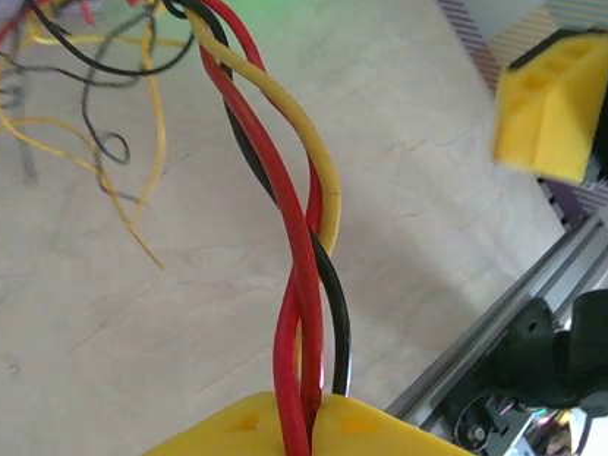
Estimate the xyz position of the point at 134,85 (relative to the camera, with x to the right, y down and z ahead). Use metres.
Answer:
(-0.123, -0.103, 0.413)

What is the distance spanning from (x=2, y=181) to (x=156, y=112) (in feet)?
0.39

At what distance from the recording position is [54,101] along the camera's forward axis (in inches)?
14.76

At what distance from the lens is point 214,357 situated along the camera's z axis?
38.2 centimetres

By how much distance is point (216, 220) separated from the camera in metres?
0.42

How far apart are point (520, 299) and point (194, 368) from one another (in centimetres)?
36.6

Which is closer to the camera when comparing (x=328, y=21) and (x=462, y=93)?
(x=328, y=21)

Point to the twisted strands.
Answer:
(309, 283)

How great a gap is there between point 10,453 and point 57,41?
0.26 metres

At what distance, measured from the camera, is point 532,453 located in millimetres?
533

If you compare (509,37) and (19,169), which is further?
(509,37)

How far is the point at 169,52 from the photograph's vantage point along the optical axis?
0.44m

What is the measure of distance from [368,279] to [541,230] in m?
0.28

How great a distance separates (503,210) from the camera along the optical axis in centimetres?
62.8

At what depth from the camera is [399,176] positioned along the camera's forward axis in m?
0.55

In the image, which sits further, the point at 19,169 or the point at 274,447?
the point at 19,169

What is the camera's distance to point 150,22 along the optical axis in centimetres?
43.0

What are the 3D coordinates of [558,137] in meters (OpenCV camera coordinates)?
(0.093, -0.033, 0.209)
